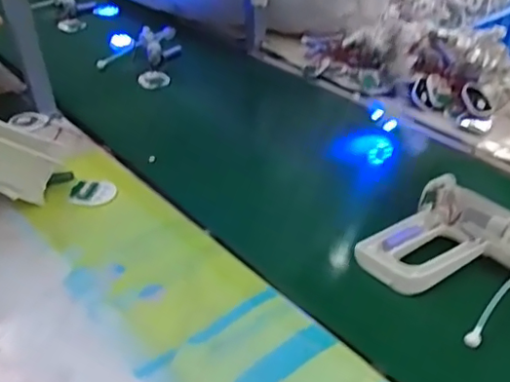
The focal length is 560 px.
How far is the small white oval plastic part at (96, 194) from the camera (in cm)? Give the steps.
Endpoints: (69, 194), (117, 194)
True size ~ 6.2 cm
Size in pixels = 117 - 69 = 48 px
Depth = focal length * true size / size in pixels = 560 * 6.2 / 48 = 72.3 cm
